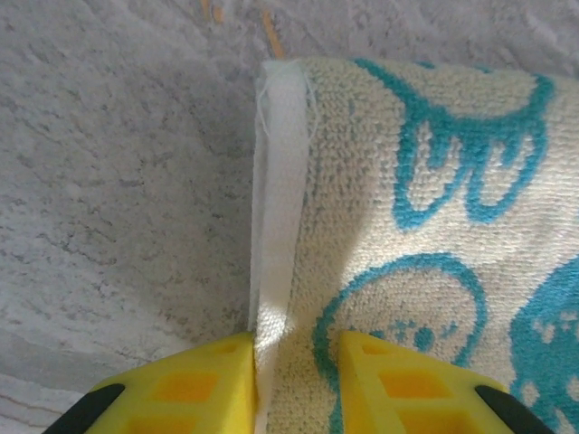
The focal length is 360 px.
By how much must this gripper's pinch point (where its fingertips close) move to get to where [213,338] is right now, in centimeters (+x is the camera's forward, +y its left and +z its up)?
(0.4, 2.3, 0.2)

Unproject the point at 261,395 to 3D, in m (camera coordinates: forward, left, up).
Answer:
(0.092, 0.009, -0.046)

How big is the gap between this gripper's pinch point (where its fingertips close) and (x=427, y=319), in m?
0.036

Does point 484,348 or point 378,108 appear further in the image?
point 484,348

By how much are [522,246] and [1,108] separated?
4.97 inches

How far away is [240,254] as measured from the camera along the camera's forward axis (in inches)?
3.64

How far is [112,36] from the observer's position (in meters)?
0.073

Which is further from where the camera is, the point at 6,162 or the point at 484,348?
the point at 484,348

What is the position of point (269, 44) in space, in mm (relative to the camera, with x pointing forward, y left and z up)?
(81, 6, 40)

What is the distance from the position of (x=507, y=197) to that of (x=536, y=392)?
0.240 feet

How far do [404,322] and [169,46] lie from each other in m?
0.087

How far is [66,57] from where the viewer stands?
0.072 m

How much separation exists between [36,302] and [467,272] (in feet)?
0.352

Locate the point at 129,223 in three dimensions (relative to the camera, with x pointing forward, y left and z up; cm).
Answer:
(8.3, 3.9, -0.1)

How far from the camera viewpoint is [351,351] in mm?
78

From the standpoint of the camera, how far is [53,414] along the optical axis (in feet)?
0.298

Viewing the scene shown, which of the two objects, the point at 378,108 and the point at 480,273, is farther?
the point at 480,273

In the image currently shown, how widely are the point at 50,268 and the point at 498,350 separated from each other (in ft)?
0.404

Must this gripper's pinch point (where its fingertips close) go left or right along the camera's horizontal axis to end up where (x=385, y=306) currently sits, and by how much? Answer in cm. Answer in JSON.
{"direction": "right", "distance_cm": 2.2}

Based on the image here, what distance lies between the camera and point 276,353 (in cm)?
8.8

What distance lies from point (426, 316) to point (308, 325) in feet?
0.109

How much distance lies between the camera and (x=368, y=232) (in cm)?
8.2

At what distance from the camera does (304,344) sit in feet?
0.288

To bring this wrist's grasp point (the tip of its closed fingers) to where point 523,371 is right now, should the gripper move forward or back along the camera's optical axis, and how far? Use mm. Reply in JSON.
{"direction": "forward", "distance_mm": 18}

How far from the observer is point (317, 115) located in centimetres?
7.2
